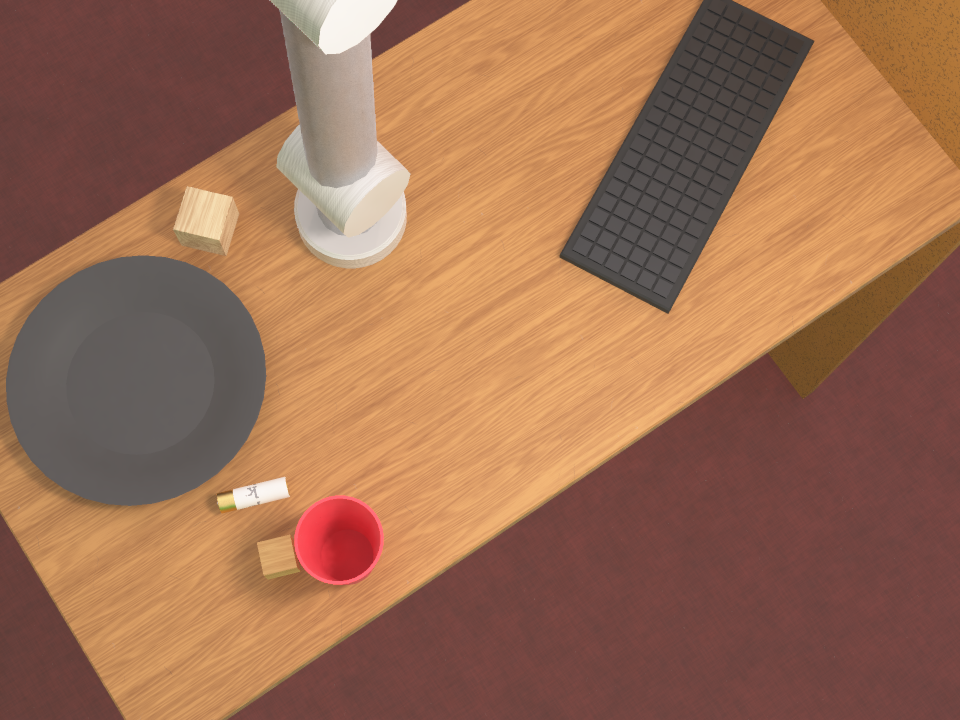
### I'd like the distance from the camera to the plate at column 136, row 380.
Around 4.8 feet

### what is distance of the cube at column 206, row 221 to the camera
Around 4.8 feet

### From the plate at column 136, row 380, how far is the keyboard at column 687, row 152?
Around 2.1 feet

### Give me the range from the camera to the keyboard at column 687, row 152.
Around 5.0 feet

### depth from camera for the spot at pixel column 425, row 137
Around 5.1 feet

### Which would the camera see as farther away: the spot at pixel column 191, row 359 or the spot at pixel column 197, row 138?
The spot at pixel column 197, row 138

### Please estimate how far the cube at column 206, row 221 lies from the spot at pixel column 298, row 571.
Around 1.2 feet

### Which of these is closer to the viewer: the spot at pixel column 367, row 621 or the spot at pixel column 374, row 629?
The spot at pixel column 367, row 621

